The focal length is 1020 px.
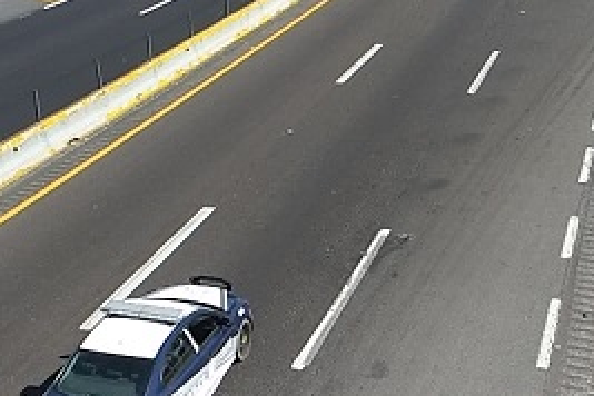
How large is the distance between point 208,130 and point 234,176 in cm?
280

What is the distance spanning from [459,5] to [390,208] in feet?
51.7

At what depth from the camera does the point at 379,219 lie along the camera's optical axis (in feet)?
53.9

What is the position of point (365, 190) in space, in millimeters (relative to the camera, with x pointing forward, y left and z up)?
(17542, -1185, 139)

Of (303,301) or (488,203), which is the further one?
(488,203)

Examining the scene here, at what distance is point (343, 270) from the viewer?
1488 centimetres

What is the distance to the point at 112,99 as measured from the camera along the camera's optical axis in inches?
847

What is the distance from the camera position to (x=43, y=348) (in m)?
12.9

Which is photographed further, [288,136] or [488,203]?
[288,136]

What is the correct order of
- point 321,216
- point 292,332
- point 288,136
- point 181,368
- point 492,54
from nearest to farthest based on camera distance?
point 181,368 < point 292,332 < point 321,216 < point 288,136 < point 492,54

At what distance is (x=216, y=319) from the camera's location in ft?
39.9

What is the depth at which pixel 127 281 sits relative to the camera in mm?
14577

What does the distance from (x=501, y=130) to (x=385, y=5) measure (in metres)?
11.7

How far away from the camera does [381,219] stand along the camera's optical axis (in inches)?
647

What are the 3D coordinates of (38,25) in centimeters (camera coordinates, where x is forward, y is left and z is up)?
(2890, 739, 494)

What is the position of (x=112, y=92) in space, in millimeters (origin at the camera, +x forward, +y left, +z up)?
(21532, 3929, 2251)

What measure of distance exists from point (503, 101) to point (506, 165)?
3.88 metres

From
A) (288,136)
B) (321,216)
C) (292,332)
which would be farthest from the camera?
(288,136)

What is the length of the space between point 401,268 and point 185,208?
4.00 m

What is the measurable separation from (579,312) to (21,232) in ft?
28.1

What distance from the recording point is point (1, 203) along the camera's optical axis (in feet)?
56.8

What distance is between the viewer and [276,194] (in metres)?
17.4

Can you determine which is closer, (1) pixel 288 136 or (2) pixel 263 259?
(2) pixel 263 259
